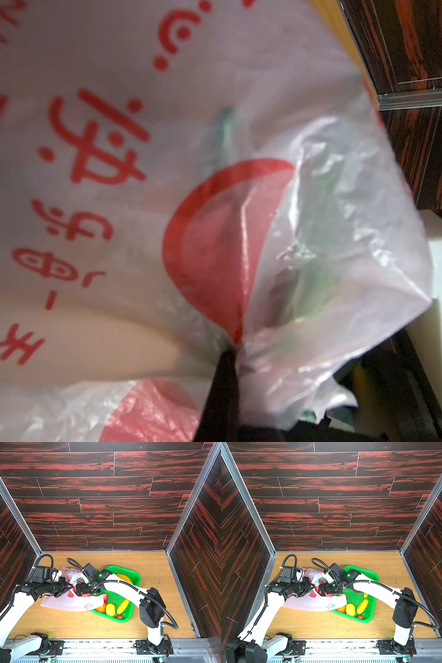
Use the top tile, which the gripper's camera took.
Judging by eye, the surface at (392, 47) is 55.4 centimeters from the camera.
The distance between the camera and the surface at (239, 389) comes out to 7.1 centimeters.
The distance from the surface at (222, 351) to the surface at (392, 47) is 74.3 centimeters.
